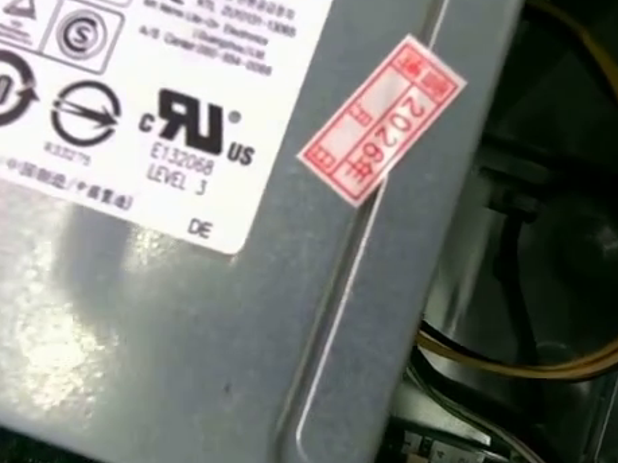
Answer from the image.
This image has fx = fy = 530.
**Question:** Say how far the surface at x=548, y=277 is from the surface at x=599, y=35. Answer in cm. A rough figure will do.
**Answer:** 10 centimetres

**Question:** What depth does the camera see the surface at x=599, y=35 at in cm? A rough figure will do.
**Answer:** 12 centimetres

**Question:** I want to know how far the surface at x=131, y=419 is from the camera. Answer in cm. A rough figure will do.
**Answer:** 4 centimetres

